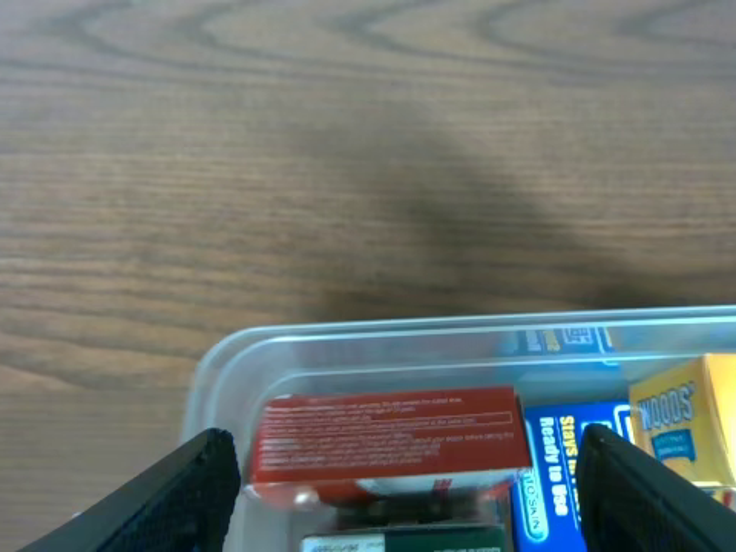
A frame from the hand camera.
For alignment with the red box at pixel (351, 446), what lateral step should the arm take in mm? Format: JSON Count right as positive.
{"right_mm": -13}

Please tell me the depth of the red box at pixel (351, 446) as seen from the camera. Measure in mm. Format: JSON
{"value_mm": 154}

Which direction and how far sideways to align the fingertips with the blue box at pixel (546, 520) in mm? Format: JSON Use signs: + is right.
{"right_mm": 58}

